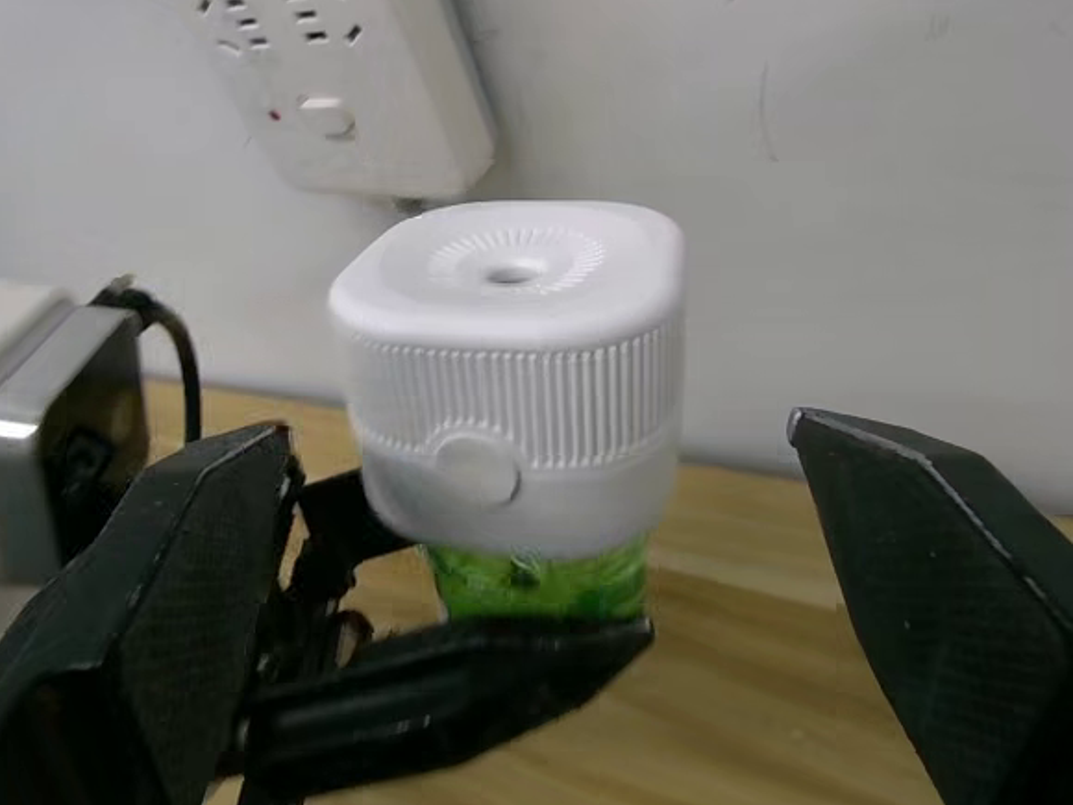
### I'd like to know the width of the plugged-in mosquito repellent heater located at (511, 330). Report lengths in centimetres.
5.0 cm.

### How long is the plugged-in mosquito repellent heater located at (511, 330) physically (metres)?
0.071 m.

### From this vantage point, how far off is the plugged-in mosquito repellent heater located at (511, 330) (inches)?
3.7 in.

